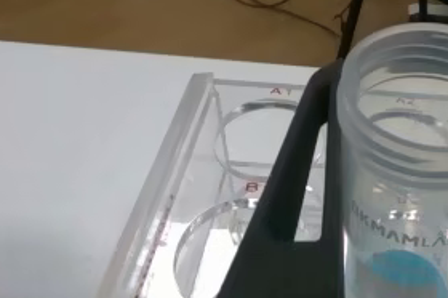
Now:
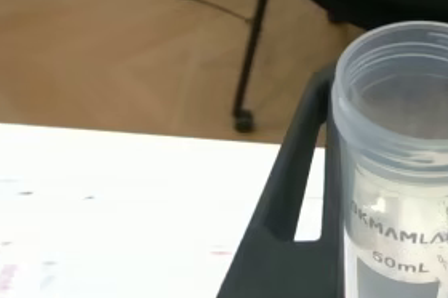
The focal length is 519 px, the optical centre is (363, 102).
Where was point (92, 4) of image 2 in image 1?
[163, 12]
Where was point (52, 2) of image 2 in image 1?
[123, 11]
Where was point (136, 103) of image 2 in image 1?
hidden
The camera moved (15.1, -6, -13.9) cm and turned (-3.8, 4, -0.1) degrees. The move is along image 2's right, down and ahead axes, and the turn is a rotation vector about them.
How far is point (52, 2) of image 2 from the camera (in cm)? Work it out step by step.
In image 1: (123, 11)
Lens distortion: small
With the camera's turn undone = (123, 11) rotated by (3.8, -4, 0.1) degrees = (74, -29)
Shift in y = -29 - 2 = -31 px
Pixels from centre = -29 - 102 = -131 px
Depth = (focal length * move down - pixels from centre * move ahead) / shift = (519 * (-6) - (-131) * (-13.9)) / (-31) = (-3114 - 1820.9) / (-31) = -4934.9 / (-31) = 159.2 cm
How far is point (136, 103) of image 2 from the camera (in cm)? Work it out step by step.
In image 1: hidden, so can't triangulate
Depth by eye ≈ 135.8 cm
